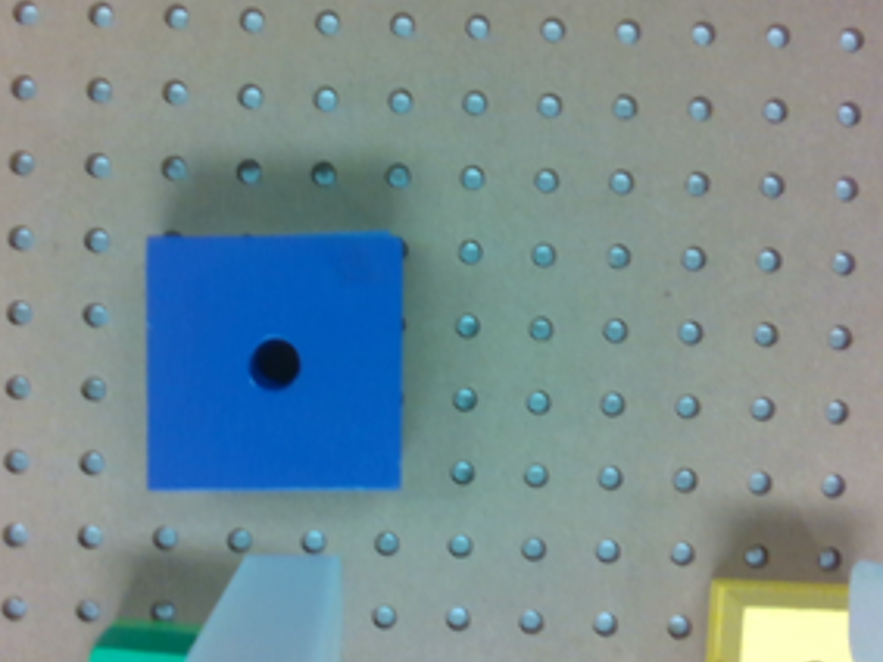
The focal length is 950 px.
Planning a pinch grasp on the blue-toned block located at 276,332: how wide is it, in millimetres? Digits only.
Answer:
79
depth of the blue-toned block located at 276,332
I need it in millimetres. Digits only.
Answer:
299
